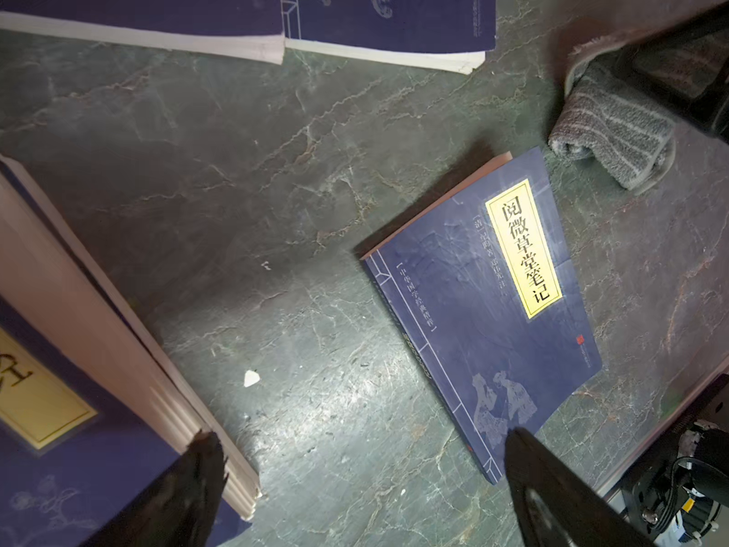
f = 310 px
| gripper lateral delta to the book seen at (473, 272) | Right by 7 cm |
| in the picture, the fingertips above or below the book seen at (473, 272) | Below |
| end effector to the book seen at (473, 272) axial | 13 cm |
